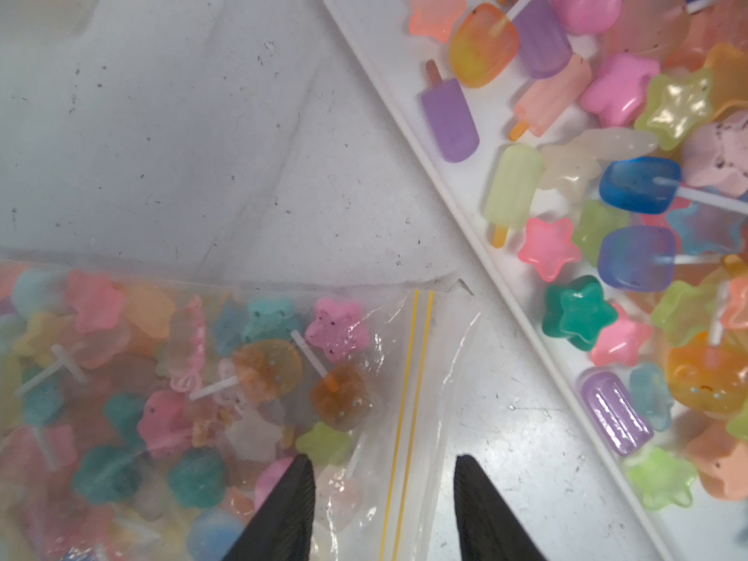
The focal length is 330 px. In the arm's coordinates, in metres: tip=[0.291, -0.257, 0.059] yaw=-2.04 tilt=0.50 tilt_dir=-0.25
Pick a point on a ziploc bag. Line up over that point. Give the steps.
Ziploc bag: at (150, 394)
Spot straight below the gripper: (401, 422)
Offset right in the picture ≈ -0.098 m
Offset up in the picture ≈ 0.011 m
Picture right, in the arm's axes = (cos(yaw), sin(yaw)) = (cos(-2.04), sin(-2.04)) = (-0.452, -0.892)
Picture up, in the arm's axes = (-sin(yaw), cos(yaw)) = (0.892, -0.452)
Move = offset right × picture right + offset up × picture up = -0.098 × (-0.452, -0.892) + 0.011 × (0.892, -0.452) = (0.054, 0.082) m
New position = tip + move = (0.291, -0.257) + (0.054, 0.082) = (0.345, -0.175) m
Distance to move = √(0.054² + 0.082²) = 0.098 m
Lined up before the move (within 0.02 m)? 0.098 ≥ 0.02, so no
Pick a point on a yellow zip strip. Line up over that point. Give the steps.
Yellow zip strip: at (417, 290)
Spot straight below the gripper: (401, 422)
Offset right in the picture ≈ 0.007 m
Offset up in the picture ≈ 0.050 m
Picture right, in the arm's axes = (cos(yaw), sin(yaw)) = (cos(-2.04), sin(-2.04)) = (-0.452, -0.892)
Picture up, in the arm's axes = (-sin(yaw), cos(yaw)) = (0.892, -0.452)
Move = offset right × picture right + offset up × picture up = 0.007 × (-0.452, -0.892) + 0.050 × (0.892, -0.452) = (0.041, -0.029) m
New position = tip + move = (0.291, -0.257) + (0.041, -0.029) = (0.332, -0.286) m
Distance to move = √(0.041² + (-0.029)²) = 0.050 m
Lined up before the move (within 0.02 m)? 0.050 ≥ 0.02, so no
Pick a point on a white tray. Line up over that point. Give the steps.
White tray: at (696, 536)
Spot straight below the gripper: (401, 422)
Offset right in the picture ≈ 0.110 m
Offset up in the picture ≈ -0.035 m
Picture right, in the arm's axes = (cos(yaw), sin(yaw)) = (cos(-2.04), sin(-2.04)) = (-0.452, -0.892)
Picture up, in the arm's axes = (-sin(yaw), cos(yaw)) = (0.892, -0.452)
Move = offset right × picture right + offset up × picture up = 0.110 × (-0.452, -0.892) + (-0.035) × (0.892, -0.452) = (-0.081, -0.082) m
New position = tip + move = (0.291, -0.257) + (-0.081, -0.082) = (0.210, -0.339) m
Distance to move = √((-0.081)² + (-0.082)²) = 0.115 m
Lined up before the move (within 0.02 m)? 0.115 ≥ 0.02, so no
